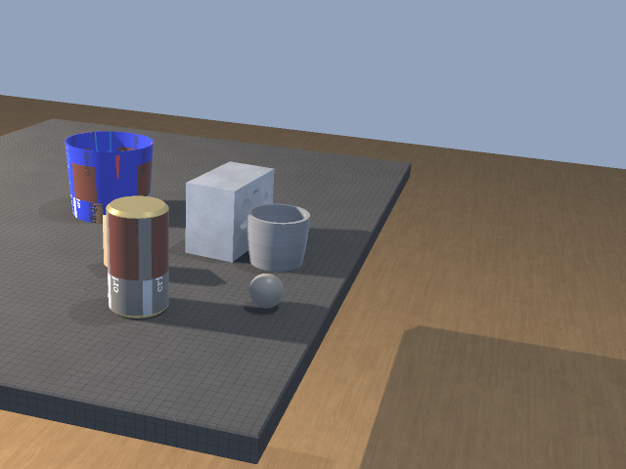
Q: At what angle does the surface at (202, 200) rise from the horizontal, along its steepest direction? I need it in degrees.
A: 90
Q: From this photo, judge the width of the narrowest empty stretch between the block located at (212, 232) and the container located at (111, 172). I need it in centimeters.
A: 11.5
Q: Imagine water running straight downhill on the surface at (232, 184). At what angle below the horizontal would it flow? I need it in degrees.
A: 0
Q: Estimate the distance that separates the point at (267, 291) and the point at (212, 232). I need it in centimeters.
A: 17.6
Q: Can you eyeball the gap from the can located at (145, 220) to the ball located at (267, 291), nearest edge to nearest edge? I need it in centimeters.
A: 9.0
